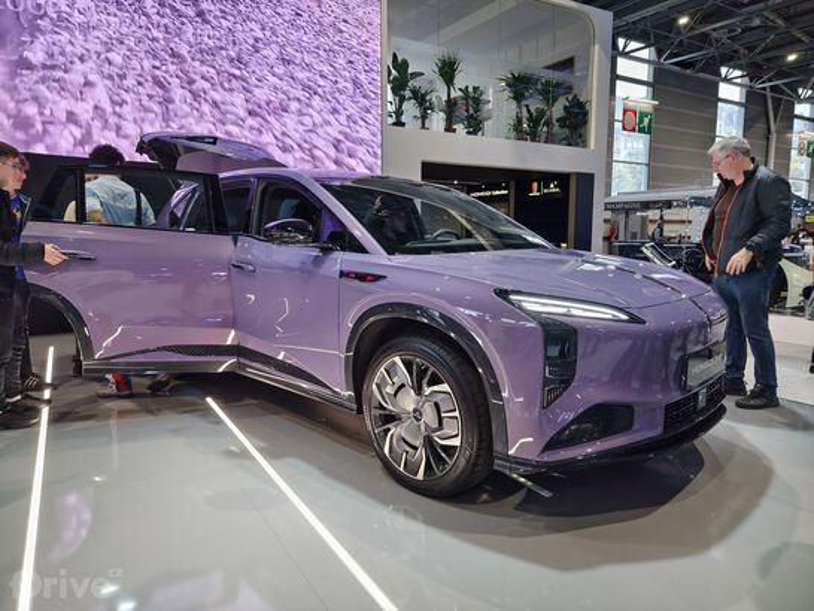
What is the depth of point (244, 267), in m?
3.225
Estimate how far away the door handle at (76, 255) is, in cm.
322.0
